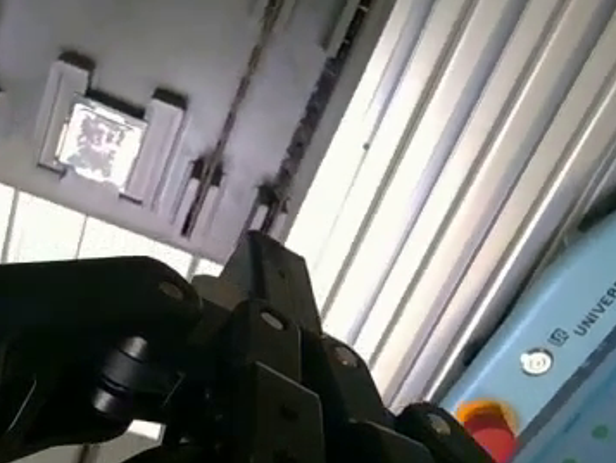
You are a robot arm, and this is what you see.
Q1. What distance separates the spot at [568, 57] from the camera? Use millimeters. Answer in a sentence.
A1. The camera sees the spot at [568, 57] at a depth of 347 millimetres.

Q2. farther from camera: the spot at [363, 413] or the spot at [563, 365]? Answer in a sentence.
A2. Between the spot at [363, 413] and the spot at [563, 365], the more distant from the lens is the spot at [563, 365].

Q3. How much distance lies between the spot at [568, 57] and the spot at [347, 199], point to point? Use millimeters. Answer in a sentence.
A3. The actual distance between the spot at [568, 57] and the spot at [347, 199] is close to 124 millimetres.

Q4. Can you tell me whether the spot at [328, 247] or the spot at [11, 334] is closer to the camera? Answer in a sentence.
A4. Between the spot at [328, 247] and the spot at [11, 334], the one more in the foreground is the spot at [11, 334].

